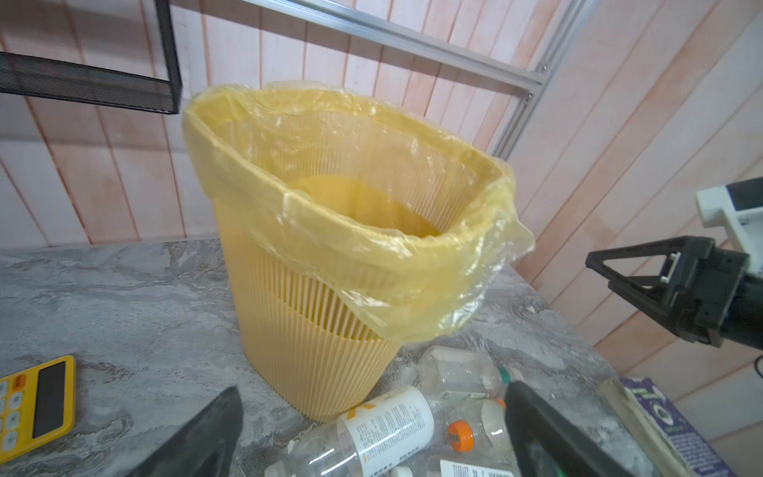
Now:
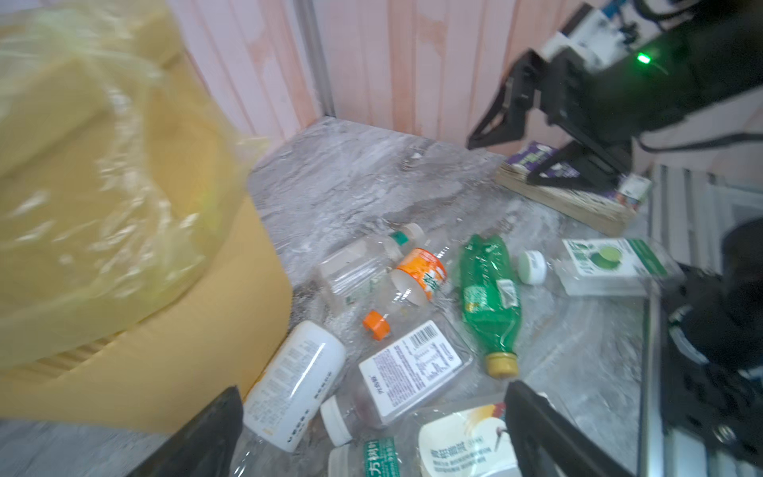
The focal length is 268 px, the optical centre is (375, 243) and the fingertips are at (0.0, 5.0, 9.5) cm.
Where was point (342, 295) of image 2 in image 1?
[445, 388]
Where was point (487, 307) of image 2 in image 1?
out of view
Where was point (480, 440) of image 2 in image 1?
out of view
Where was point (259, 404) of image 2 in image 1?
[367, 428]
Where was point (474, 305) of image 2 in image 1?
out of view
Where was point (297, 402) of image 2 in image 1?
[390, 452]
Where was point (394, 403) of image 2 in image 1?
out of view
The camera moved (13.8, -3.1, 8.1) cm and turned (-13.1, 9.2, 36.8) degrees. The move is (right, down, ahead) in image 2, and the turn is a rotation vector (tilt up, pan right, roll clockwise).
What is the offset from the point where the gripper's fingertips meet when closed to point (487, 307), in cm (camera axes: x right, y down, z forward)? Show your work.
Match in image 1: out of view, so can't triangulate
Estimated depth ≈ 30.6 cm
Right of the camera ≈ 12.8 cm
Down from the camera ≈ 6.8 cm
From the fingertips = (right, down, depth) − fingertips = (12.8, 6.8, 30.6) − (0.0, 5.0, 9.5) = (12.8, 1.8, 21.1) cm
Is that point where the fingertips would close? no
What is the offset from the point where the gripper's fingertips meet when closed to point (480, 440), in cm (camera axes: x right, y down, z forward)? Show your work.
Match in image 1: out of view, so can't triangulate
Estimated depth ≈ 20.9 cm
Right of the camera ≈ 8.2 cm
Down from the camera ≈ 14.4 cm
From the fingertips = (right, down, depth) − fingertips = (8.2, 14.4, 20.9) − (0.0, 5.0, 9.5) = (8.2, 9.4, 11.4) cm
Is that point where the fingertips would close? no
